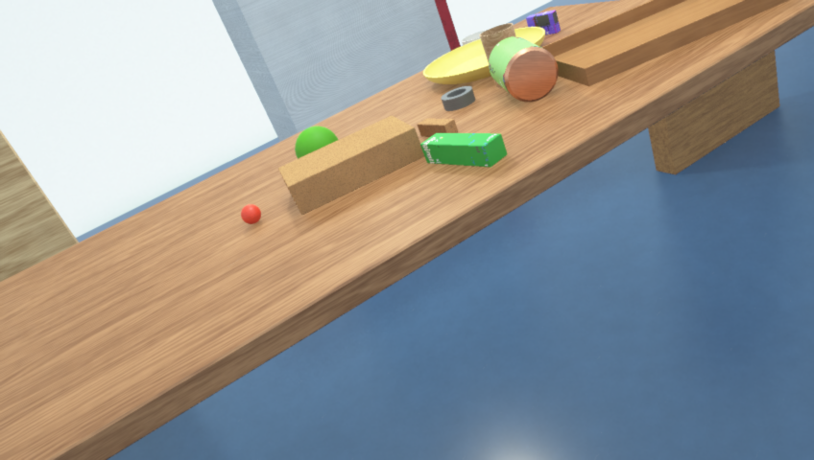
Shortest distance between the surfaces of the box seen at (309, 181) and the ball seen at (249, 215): 4.6 centimeters
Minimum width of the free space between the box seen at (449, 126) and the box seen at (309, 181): 2.5 centimeters
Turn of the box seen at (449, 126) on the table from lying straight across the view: 51°
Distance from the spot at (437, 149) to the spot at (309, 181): 16.6 centimeters
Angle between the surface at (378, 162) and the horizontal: 90°
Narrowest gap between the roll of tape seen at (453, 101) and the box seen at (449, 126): 7.0 centimeters
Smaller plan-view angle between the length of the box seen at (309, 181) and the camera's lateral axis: 20°
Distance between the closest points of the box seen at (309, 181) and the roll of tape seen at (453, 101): 10.2 centimeters
